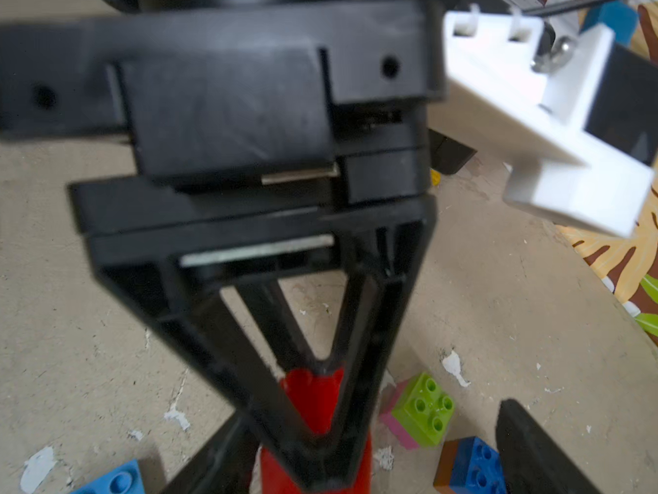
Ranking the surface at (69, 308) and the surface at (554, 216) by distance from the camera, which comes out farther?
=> The surface at (69, 308)
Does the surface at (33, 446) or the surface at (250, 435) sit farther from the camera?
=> The surface at (33, 446)
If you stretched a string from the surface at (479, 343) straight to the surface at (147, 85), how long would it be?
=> 33.6 cm
